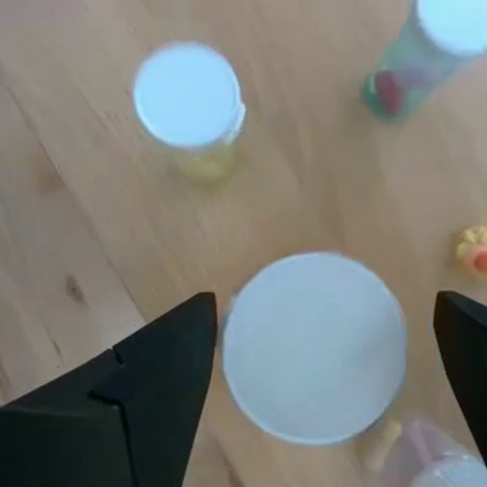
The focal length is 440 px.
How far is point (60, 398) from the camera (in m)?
0.058
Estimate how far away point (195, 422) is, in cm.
8.6
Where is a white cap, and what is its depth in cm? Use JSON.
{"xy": [191, 108], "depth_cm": 10.5}
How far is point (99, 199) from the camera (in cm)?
16.2
